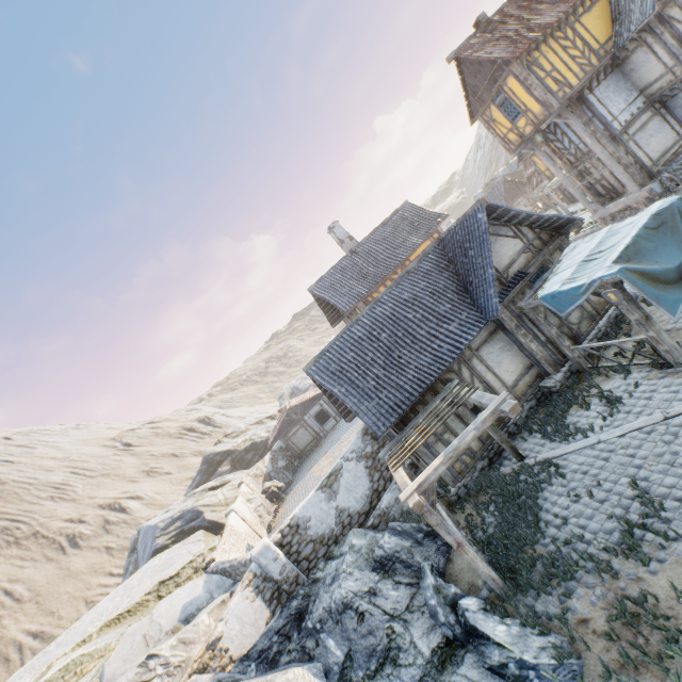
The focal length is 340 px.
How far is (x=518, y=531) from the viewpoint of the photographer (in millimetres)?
8156

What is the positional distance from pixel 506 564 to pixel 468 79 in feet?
74.6

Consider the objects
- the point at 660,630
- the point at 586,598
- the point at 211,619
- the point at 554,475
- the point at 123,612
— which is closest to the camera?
the point at 660,630

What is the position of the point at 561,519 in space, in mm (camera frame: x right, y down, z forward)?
(4976, 4036, 7711)

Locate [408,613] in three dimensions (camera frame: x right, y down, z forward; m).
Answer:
(1.53, 6.15, 7.70)

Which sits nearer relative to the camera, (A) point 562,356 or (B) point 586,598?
(B) point 586,598

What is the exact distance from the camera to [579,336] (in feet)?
38.7

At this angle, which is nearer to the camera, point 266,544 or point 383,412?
point 383,412

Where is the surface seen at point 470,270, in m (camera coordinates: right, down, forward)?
(4.58, -2.51, 12.05)

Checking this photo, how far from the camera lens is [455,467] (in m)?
10.9

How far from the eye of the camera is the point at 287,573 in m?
11.1

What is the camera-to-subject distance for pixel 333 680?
6957 mm

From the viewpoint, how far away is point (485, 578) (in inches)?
284

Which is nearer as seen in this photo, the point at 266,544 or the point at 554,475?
the point at 554,475

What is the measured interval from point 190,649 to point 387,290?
41.5ft

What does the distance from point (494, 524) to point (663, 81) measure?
21.6m

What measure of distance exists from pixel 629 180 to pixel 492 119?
7.74 meters

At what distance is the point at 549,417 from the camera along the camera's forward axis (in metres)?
10.7

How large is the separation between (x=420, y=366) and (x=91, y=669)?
16908 millimetres

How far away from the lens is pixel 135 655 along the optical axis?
1084cm

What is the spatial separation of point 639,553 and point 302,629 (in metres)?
7.36

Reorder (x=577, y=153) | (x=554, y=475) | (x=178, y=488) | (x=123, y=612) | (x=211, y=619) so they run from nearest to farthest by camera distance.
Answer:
(x=554, y=475) → (x=211, y=619) → (x=123, y=612) → (x=577, y=153) → (x=178, y=488)

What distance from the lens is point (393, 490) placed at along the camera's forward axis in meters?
12.6
